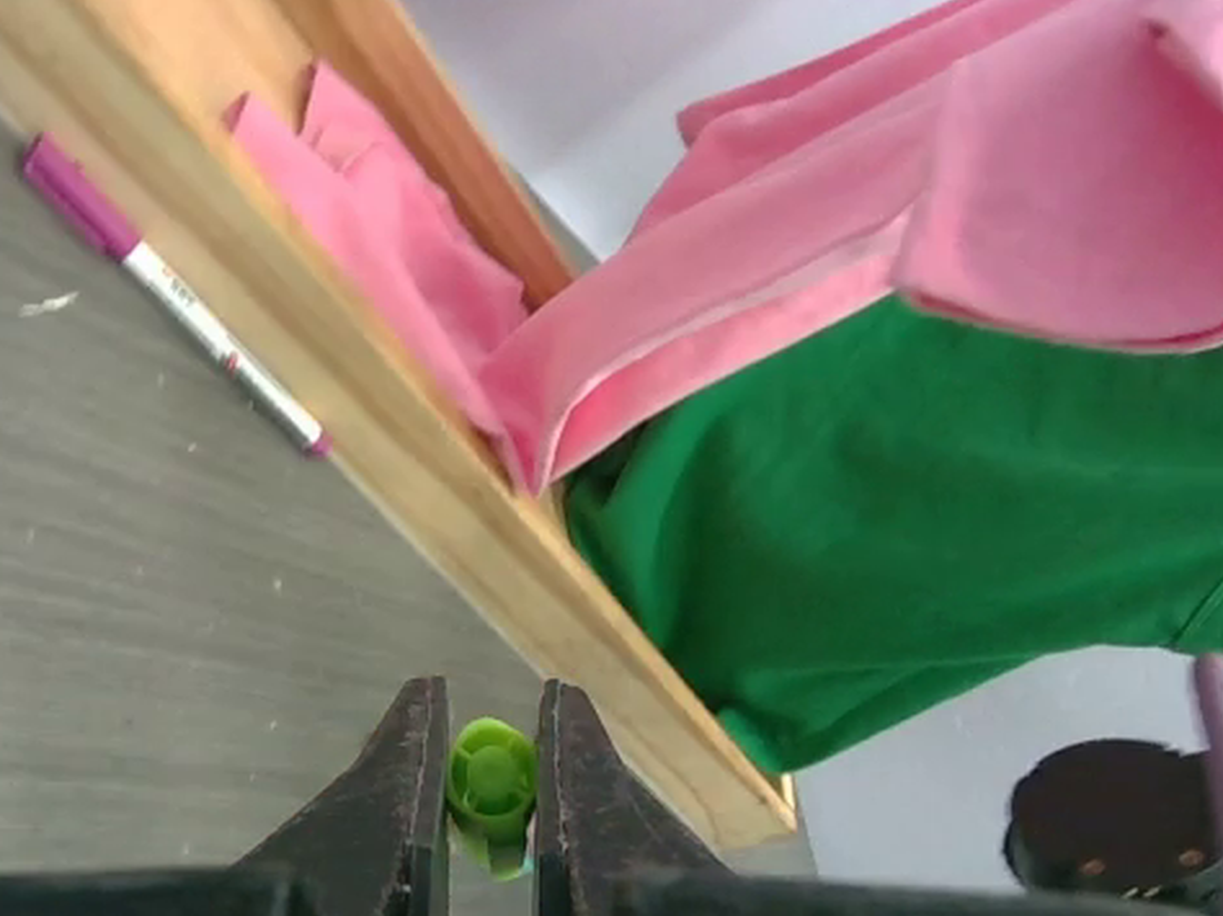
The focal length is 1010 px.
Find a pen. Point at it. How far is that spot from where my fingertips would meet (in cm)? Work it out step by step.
Where the fingertips would meet: pixel (482, 705), depth ≈ 14.9 cm
Pen: pixel (52, 174), depth ≈ 31.2 cm
Forward = object depth − fingertip depth = 31.2 − 14.9 = 16.3 cm
Right of the fingertips ≈ -13.7 cm
Down from the fingertips ≈ -14.7 cm
Straight-line distance = √(forward² + right² + down²) = √(16.3² + (-13.7)² + (-14.7)²) = 25.9 cm
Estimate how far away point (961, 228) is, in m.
0.240
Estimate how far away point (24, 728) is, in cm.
25.1
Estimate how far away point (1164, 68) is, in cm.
21.6
